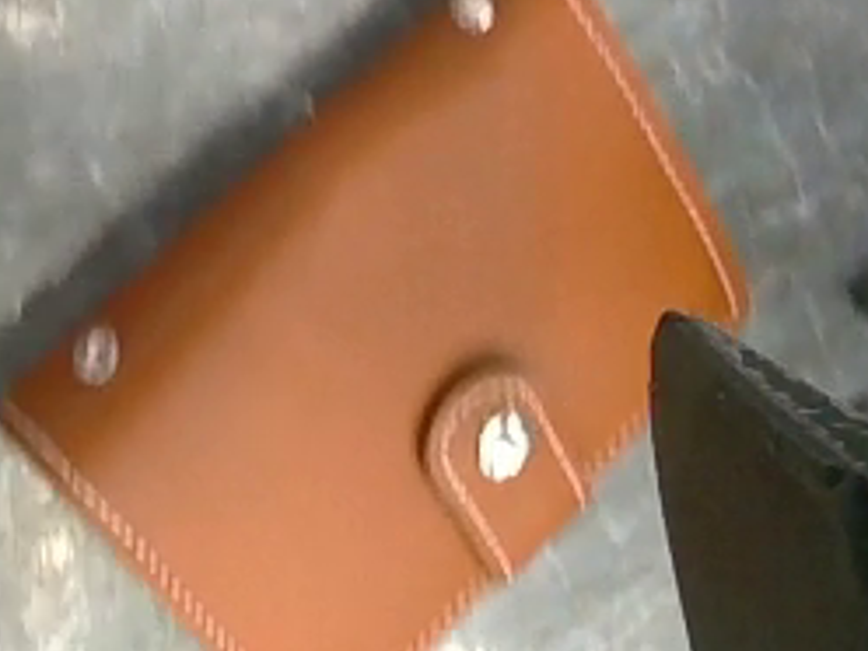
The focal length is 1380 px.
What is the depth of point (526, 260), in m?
0.20
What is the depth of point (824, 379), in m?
0.27
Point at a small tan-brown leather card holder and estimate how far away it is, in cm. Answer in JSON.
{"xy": [372, 383], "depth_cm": 19.6}
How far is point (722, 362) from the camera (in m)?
0.13
